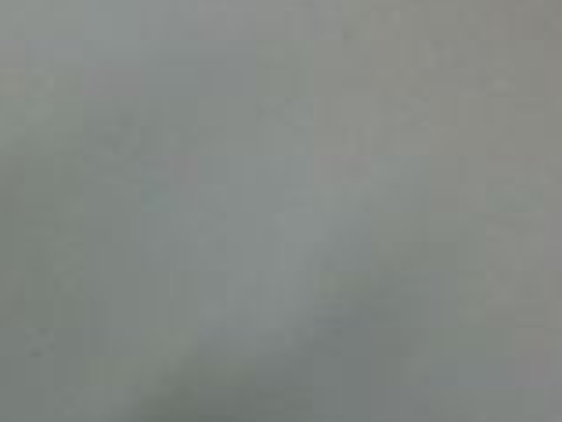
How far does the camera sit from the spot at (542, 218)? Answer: 18.0 centimeters
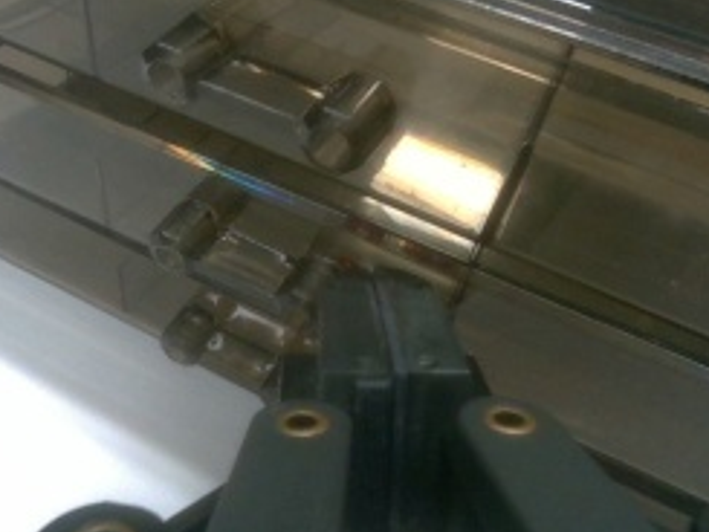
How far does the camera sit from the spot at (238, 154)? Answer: 10.8 centimeters
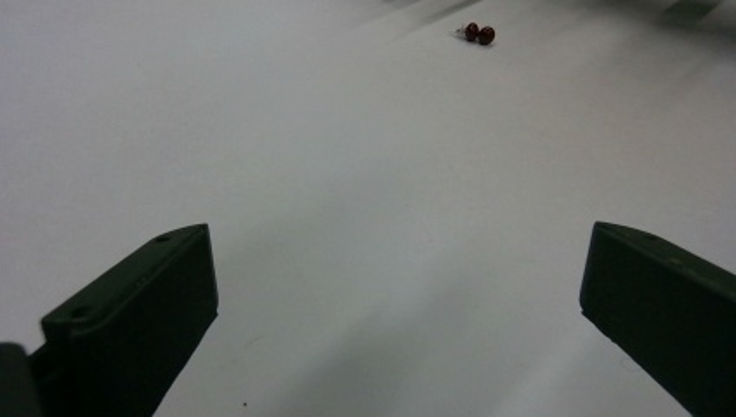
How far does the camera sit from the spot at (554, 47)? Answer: 27.5 centimeters
